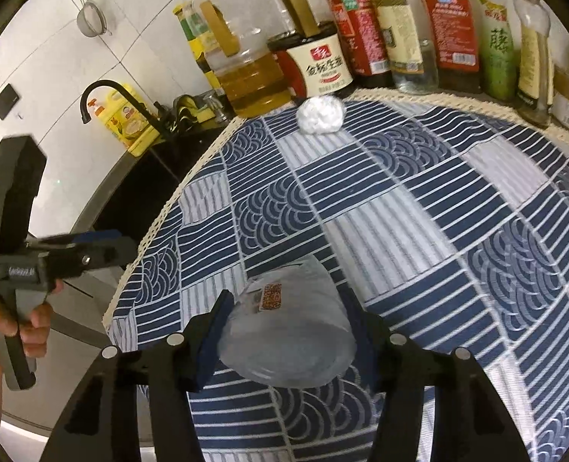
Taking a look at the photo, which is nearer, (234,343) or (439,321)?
(234,343)

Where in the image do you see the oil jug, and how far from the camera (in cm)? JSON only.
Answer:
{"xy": [249, 80], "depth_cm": 30.5}

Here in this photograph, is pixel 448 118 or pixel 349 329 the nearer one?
pixel 349 329

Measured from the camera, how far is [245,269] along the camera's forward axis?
0.621ft

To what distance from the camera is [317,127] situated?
23.8 cm

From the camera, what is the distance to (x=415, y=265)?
0.439 feet

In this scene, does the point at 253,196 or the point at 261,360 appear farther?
the point at 253,196

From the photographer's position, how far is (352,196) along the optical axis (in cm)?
18.5

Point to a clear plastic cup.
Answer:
(287, 334)

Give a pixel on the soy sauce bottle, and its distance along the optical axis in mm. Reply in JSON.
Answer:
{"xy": [318, 69], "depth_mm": 242}

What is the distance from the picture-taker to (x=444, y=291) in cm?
11.6

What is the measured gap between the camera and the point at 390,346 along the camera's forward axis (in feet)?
0.21

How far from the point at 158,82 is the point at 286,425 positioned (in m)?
0.81

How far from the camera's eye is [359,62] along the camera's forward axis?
246 mm

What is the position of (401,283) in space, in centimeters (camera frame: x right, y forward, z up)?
(7.4, 13.2, -3.3)

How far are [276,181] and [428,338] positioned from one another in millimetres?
194

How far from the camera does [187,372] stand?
6.1cm

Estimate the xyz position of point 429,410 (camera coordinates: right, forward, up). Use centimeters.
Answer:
(8.1, 8.1, -9.9)

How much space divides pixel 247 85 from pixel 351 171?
23.7cm

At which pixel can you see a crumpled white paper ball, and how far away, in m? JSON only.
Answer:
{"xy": [321, 114], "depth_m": 0.222}

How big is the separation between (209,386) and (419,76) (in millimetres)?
382
